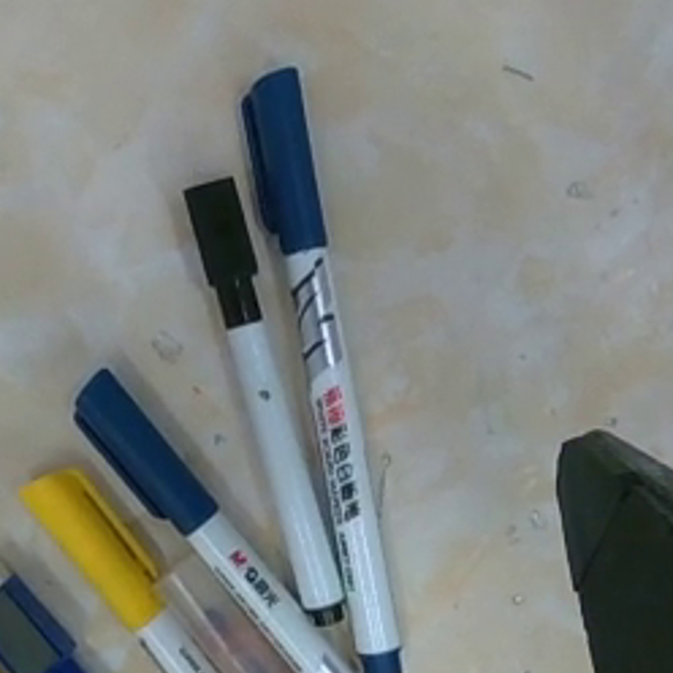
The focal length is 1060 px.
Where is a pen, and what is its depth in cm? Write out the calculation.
Pixel: (215, 207)
Edge pixels: (207, 183), (329, 622)
Size in pixels = sqrt((329 - 207)^2 + (622 - 183)^2) = 456 px
True size: about 10.3 cm
Depth = focal length * true size / size in pixels = 1060 * 10.3 / 456 = 23.9 cm
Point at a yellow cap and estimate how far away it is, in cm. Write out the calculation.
Pixel: (63, 500)
Edge pixels: (43, 475), (157, 614)
Size in pixels = sqrt((157 - 43)^2 + (614 - 475)^2) = 180 px
True size: about 4.1 cm
Depth = focal length * true size / size in pixels = 1060 * 4.1 / 180 = 24.1 cm
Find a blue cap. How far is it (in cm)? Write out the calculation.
Pixel: (275, 120)
Edge pixels: (267, 74), (297, 251)
Size in pixels = sqrt((297 - 267)^2 + (251 - 74)^2) = 180 px
True size: about 4.1 cm
Depth = focal length * true size / size in pixels = 1060 * 4.1 / 180 = 24.1 cm
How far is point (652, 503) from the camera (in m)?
0.115
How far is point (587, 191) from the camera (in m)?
0.250
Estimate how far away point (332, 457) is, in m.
0.240
